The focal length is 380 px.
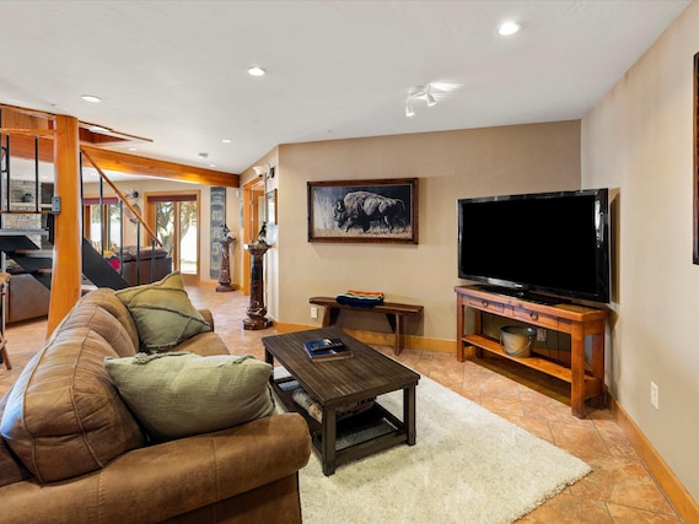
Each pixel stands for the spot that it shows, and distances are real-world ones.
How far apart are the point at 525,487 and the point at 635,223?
163cm

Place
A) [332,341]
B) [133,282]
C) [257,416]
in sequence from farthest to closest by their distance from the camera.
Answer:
[133,282], [332,341], [257,416]

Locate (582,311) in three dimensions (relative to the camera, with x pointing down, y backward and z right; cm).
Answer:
(34, -259, 160)

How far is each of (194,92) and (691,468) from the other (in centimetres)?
367

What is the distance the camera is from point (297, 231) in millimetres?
4443

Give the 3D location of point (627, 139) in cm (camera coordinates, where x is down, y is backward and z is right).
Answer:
(-77, -236, 173)

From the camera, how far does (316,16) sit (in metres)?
1.87

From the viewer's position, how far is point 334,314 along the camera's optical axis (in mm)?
4343

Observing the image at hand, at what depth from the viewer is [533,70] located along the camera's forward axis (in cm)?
242

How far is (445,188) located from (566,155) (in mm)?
1103

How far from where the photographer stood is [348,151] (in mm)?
4200

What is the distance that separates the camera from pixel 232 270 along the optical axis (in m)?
7.83

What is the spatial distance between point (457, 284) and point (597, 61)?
2.17 m

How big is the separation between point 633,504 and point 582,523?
318 millimetres

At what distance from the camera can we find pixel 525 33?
1998 millimetres

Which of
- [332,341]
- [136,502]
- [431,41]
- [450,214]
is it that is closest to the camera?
[136,502]

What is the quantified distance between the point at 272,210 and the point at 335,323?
1665 mm

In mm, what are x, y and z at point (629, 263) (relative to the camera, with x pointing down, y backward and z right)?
(8, -2351, 1744)

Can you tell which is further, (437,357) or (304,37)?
(437,357)

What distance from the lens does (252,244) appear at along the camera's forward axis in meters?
4.58

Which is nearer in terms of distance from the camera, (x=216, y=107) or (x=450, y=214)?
(x=216, y=107)

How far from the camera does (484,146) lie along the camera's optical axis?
12.1 ft

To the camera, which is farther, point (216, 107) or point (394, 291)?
point (394, 291)
